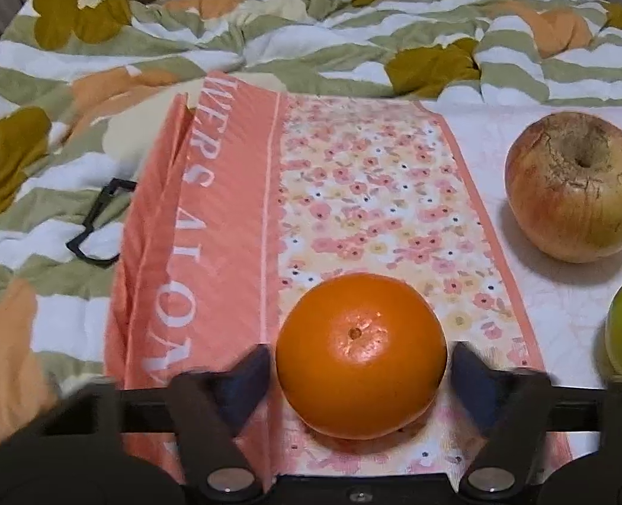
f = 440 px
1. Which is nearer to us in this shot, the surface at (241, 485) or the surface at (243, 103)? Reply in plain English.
The surface at (241, 485) is nearer.
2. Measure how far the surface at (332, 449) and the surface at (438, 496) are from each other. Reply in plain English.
Around 0.103 meters, point to point.
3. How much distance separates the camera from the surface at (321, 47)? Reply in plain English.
It's 0.716 meters away.
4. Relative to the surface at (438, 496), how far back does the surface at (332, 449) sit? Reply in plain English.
Looks like 0.096 meters.
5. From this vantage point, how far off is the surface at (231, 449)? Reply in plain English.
0.074 meters, roughly.
